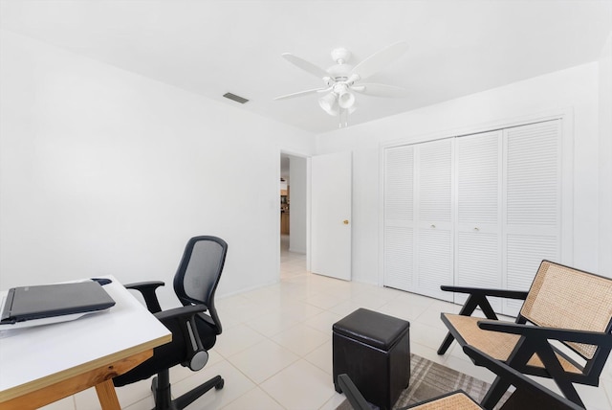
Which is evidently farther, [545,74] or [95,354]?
[545,74]

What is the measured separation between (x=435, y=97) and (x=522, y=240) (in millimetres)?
1881

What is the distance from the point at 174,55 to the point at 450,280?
3867mm

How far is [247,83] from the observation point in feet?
9.36

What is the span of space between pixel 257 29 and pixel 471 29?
1.62 m

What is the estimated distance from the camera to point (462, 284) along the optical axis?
3.15 m

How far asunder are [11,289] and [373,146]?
391 centimetres

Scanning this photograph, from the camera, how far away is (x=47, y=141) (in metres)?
2.18

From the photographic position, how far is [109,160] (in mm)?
2484

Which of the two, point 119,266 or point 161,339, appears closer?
point 161,339

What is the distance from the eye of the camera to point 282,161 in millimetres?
7945

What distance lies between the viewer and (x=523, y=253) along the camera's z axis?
2768 mm

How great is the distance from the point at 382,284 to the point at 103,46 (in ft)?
13.7

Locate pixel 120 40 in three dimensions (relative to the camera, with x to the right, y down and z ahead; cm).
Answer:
(-152, -135, 214)

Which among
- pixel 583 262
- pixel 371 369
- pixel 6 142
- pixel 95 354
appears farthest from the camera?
pixel 583 262

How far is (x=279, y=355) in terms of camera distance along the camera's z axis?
2125 millimetres

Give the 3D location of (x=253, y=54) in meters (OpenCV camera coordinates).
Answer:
(-0.46, -1.33, 2.30)

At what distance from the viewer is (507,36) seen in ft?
6.77

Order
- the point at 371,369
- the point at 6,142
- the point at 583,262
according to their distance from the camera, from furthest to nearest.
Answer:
1. the point at 583,262
2. the point at 6,142
3. the point at 371,369

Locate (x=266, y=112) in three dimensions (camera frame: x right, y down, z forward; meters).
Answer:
(-0.57, -1.31, 3.71)

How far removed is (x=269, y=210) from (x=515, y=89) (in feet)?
10.9

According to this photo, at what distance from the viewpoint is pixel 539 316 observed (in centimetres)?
169

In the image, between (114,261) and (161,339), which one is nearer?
(161,339)
